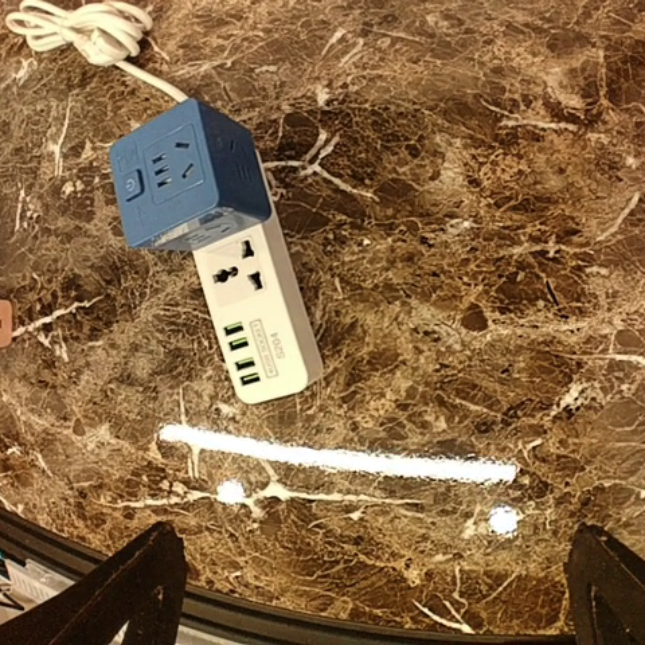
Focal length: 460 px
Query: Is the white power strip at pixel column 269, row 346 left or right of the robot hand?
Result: Left
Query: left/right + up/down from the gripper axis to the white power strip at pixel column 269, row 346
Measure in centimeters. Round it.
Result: Left by 6cm, then down by 4cm
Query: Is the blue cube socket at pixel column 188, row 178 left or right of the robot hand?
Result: Left
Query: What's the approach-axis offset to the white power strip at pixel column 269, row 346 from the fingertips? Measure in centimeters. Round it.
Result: 17cm
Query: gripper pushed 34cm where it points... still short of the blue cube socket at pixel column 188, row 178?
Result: No
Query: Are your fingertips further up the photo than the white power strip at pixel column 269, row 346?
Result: No
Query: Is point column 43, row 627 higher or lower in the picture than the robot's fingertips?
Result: Lower
